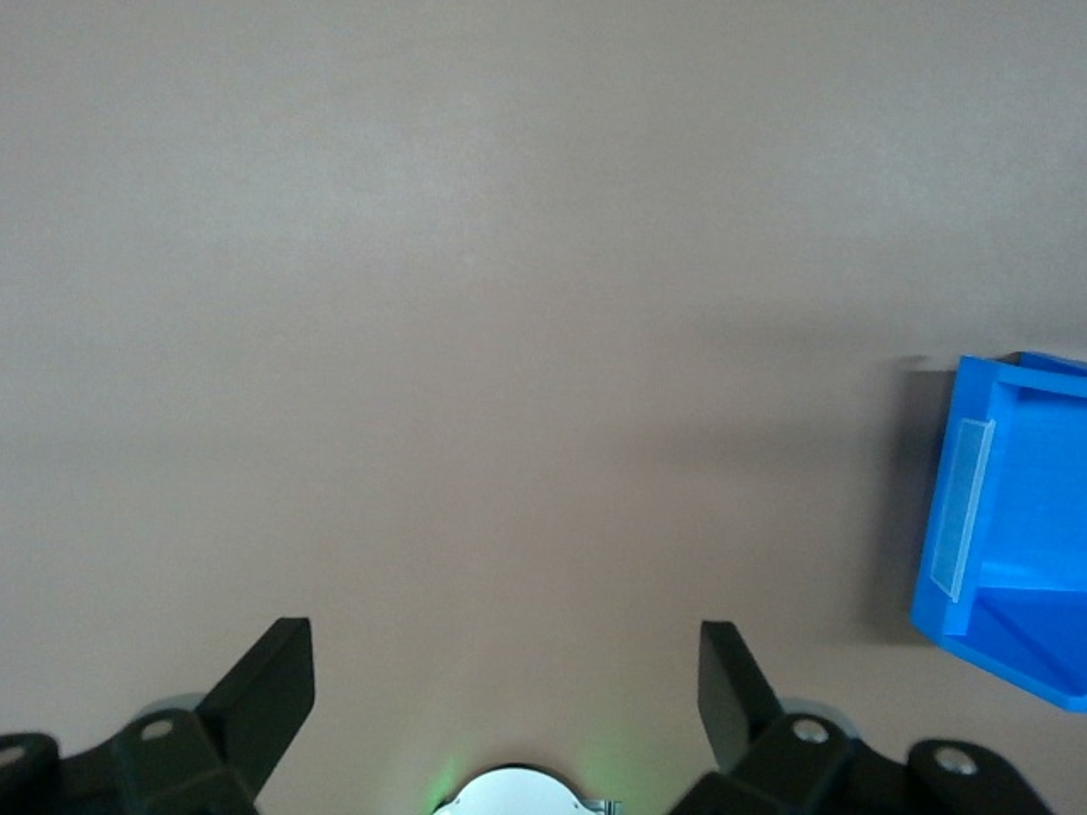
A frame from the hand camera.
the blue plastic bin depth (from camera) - 603mm
